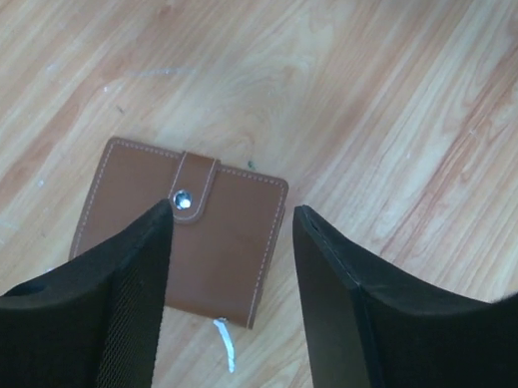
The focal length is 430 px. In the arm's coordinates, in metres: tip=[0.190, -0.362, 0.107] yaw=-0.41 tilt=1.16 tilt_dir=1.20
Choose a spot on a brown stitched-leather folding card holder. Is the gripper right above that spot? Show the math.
Brown stitched-leather folding card holder: at (227, 199)
Where the gripper would land: (248, 236)
Offset right in the image ≈ -0.012 m
Offset up in the image ≈ 0.019 m
Image right, in the arm's axes = (cos(yaw), sin(yaw)) = (cos(-0.41), sin(-0.41)) = (0.917, -0.399)
Image up, in the arm's axes = (-sin(yaw), cos(yaw)) = (0.399, 0.917)
Move = offset right × image right + offset up × image up = -0.012 × (0.917, -0.399) + 0.019 × (0.399, 0.917) = (-0.003, 0.022) m
Target = tip + move = (0.190, -0.362) + (-0.003, 0.022) = (0.187, -0.340) m
Distance to move = √((-0.003)² + 0.022²) = 0.022 m
Lined up (within 0.02 m)? 0.022 ≥ 0.02, so no
